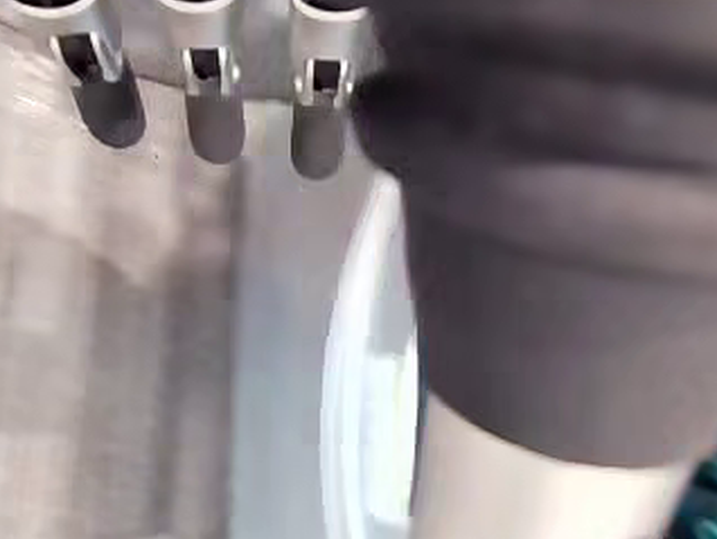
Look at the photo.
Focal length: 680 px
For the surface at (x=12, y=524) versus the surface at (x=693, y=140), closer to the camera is the surface at (x=693, y=140).
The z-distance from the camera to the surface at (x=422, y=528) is 85 mm.
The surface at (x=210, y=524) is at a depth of 556 mm.
